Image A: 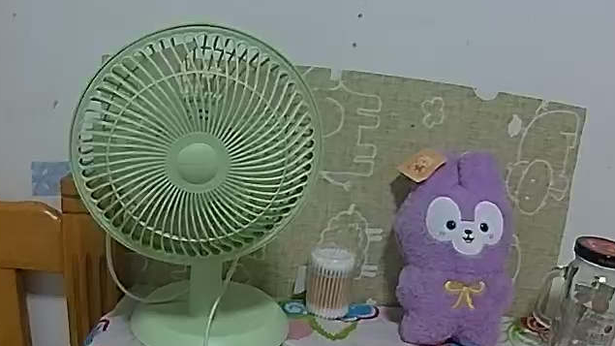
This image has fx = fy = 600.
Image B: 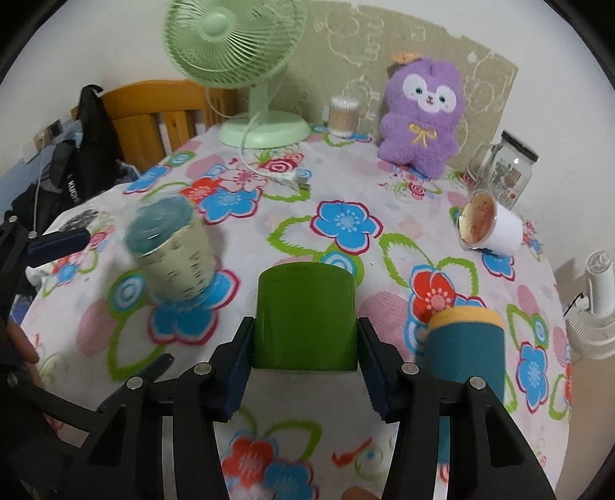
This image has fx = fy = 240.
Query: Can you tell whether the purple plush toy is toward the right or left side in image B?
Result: Right
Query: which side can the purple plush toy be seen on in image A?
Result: Right
